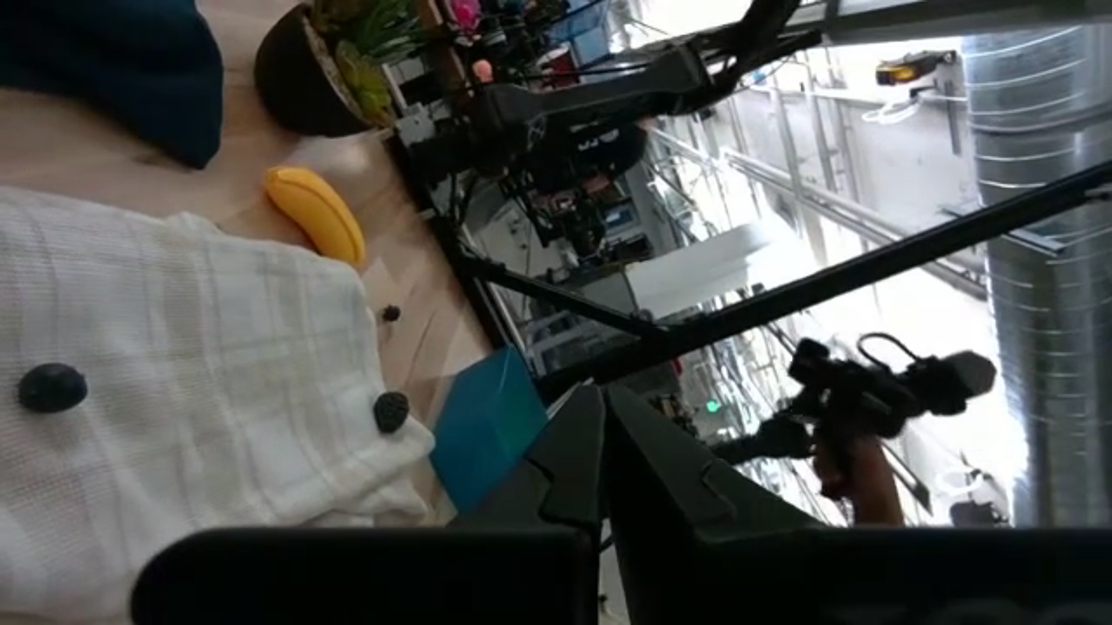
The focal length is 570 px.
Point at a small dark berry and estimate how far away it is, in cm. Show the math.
Location: (52, 384)
Edges: (52, 363), (52, 412)
Size in pixels = 412 - 363 = 49 px
Real size ≈ 1.4 cm
Depth = focal length × real size / size in pixels = 570 × 1.4 / 49 = 16.3 cm
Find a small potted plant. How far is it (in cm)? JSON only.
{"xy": [334, 40], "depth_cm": 44.4}
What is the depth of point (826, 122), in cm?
381.7
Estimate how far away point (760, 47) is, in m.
0.663
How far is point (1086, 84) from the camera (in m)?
1.892
